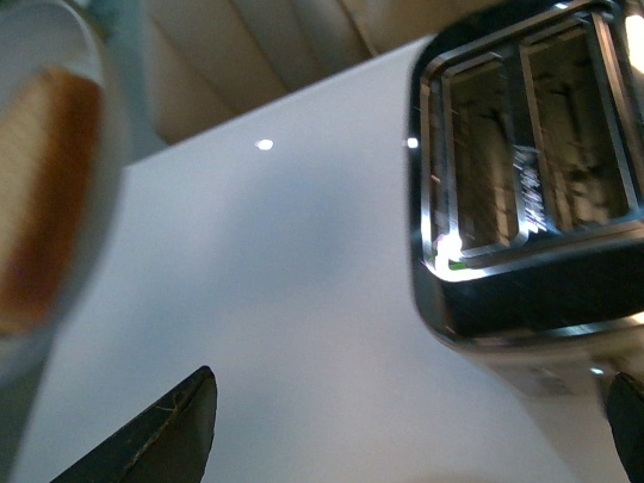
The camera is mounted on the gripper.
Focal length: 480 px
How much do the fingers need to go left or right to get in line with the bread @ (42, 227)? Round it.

Left 5 in

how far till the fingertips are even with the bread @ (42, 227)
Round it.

4 in

